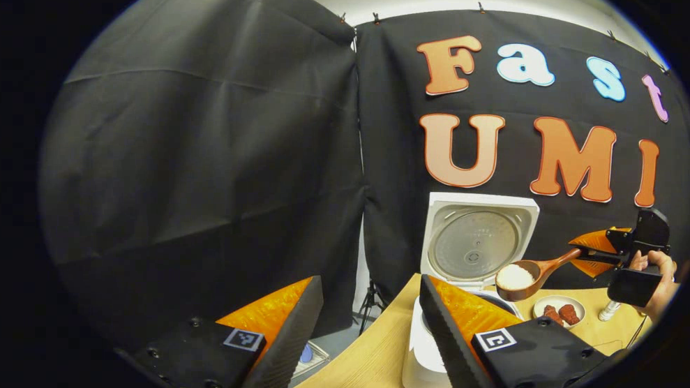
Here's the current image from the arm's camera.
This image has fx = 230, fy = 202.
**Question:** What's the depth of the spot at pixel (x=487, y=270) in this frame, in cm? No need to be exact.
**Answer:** 42 cm

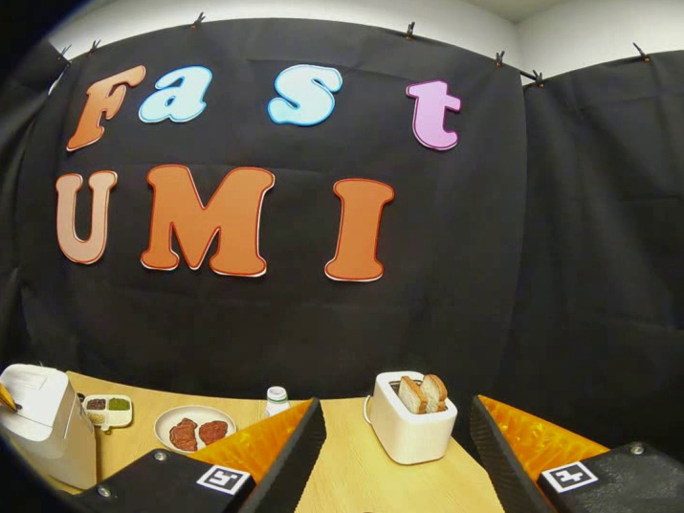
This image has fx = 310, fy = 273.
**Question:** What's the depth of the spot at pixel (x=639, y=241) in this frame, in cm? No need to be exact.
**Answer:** 48 cm

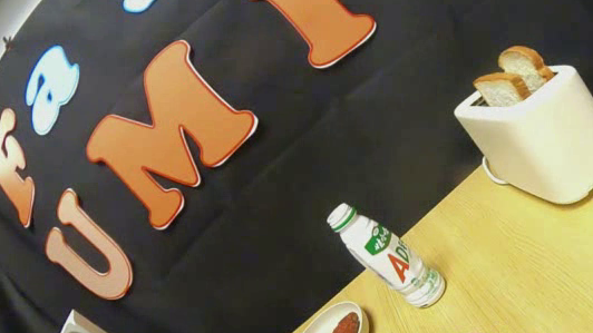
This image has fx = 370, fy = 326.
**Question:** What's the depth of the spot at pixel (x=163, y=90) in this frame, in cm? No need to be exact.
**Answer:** 73 cm

